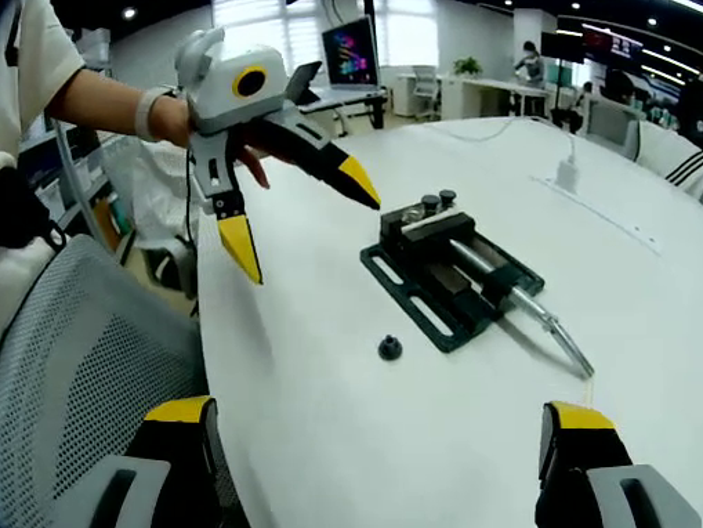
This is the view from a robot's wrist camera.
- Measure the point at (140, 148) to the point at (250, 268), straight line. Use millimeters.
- Around 902 millimeters
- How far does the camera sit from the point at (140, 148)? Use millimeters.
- Around 715 millimeters
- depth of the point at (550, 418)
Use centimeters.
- Around 8.0 centimeters
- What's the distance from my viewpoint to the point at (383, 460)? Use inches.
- Around 6.1 inches
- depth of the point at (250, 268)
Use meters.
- Around 0.187 meters
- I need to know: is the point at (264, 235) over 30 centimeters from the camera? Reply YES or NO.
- YES
